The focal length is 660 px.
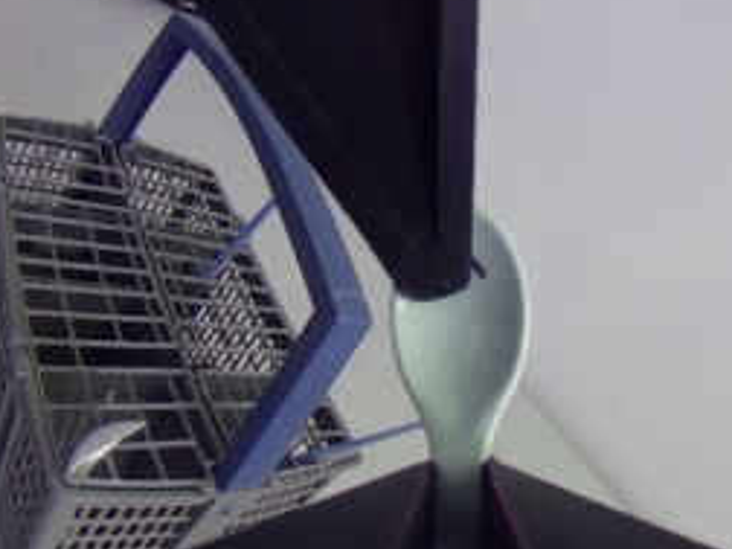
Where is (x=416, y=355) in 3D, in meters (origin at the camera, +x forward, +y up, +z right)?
(0.113, -0.014, 0.009)

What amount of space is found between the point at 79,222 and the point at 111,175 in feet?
0.170

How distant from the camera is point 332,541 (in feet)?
0.208

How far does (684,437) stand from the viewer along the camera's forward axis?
0.645 m

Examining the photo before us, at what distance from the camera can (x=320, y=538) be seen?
64 millimetres

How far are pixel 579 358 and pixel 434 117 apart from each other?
0.663m

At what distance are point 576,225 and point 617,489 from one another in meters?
0.308

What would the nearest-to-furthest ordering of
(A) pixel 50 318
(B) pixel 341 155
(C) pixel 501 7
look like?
(B) pixel 341 155
(A) pixel 50 318
(C) pixel 501 7

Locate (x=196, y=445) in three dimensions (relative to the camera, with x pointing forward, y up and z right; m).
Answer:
(0.242, -0.064, -0.066)

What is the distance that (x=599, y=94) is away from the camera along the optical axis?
0.677 meters

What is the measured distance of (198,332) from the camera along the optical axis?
0.293 m

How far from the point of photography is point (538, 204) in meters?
0.725

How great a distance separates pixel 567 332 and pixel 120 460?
0.587 metres

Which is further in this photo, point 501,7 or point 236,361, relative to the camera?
point 501,7

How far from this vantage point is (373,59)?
0.092 meters

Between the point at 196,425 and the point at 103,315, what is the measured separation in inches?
2.36

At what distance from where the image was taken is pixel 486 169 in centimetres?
75.6

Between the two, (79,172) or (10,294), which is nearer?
(10,294)

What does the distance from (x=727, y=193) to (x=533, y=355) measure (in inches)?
11.30

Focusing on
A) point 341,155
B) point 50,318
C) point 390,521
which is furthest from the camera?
point 50,318

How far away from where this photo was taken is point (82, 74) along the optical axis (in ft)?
2.093

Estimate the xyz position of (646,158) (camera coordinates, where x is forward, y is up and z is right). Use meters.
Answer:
(0.654, 0.128, 0.296)

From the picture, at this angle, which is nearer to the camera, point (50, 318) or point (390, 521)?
point (390, 521)
